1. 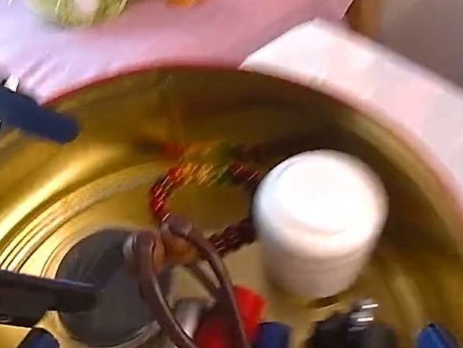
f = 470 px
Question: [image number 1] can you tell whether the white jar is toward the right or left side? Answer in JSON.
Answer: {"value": "right"}

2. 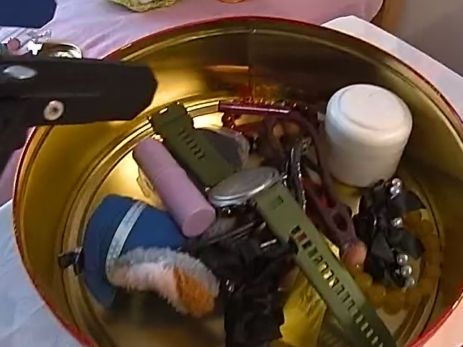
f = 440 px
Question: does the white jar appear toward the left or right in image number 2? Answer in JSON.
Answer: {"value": "right"}

